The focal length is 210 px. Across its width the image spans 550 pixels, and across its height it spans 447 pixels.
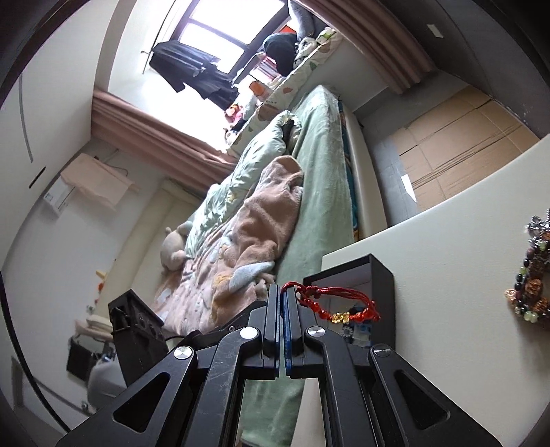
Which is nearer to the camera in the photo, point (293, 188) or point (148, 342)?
point (148, 342)

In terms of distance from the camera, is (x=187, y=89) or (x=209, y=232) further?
(x=187, y=89)

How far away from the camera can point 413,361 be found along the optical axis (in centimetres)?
15.1

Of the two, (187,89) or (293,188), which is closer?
(293,188)

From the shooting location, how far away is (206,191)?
89.33 inches

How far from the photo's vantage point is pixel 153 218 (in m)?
2.11

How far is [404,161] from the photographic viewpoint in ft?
2.85

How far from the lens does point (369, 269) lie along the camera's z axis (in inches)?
8.85

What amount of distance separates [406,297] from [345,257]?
0.12 meters

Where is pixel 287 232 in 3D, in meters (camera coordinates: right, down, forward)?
(0.020, -0.010, 0.480)

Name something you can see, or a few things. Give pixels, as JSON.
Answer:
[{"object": "red string bracelet", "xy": [340, 306]}]

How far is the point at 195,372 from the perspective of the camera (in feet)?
0.20

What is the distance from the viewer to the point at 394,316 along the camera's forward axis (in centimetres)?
19.5

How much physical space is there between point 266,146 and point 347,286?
2.260ft

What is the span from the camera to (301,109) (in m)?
1.14

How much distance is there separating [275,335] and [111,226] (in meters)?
2.48

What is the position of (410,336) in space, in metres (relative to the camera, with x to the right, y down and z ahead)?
(0.137, 0.103, 0.170)

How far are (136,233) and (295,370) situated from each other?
8.021ft
